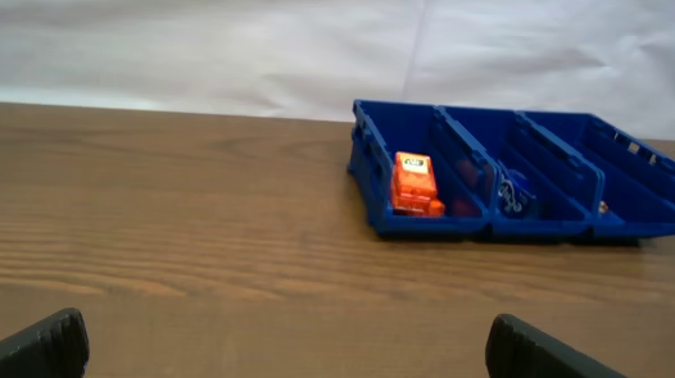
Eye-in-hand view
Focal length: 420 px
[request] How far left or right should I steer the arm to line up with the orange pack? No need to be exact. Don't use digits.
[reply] Right eleven centimetres
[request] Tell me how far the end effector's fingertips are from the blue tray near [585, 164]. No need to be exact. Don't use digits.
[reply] Forty-one centimetres
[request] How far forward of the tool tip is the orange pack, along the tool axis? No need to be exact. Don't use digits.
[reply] Twenty-nine centimetres
